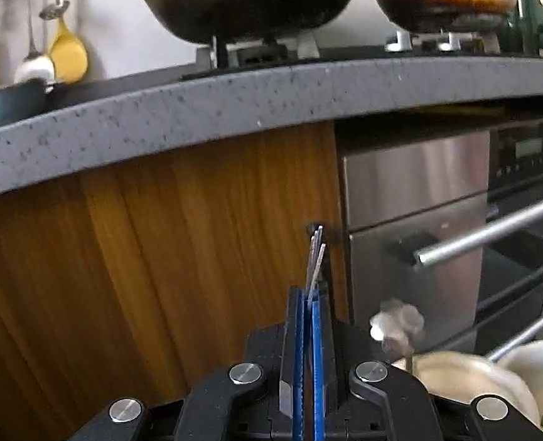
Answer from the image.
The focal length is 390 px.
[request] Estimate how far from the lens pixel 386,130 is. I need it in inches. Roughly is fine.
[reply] about 15 inches
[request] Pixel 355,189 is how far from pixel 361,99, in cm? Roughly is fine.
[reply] about 9 centimeters
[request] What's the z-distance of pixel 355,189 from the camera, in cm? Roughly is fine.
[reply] about 35 centimeters
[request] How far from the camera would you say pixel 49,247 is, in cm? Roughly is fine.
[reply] about 28 centimeters
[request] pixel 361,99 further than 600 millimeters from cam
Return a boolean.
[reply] false
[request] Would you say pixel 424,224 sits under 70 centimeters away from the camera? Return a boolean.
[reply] true
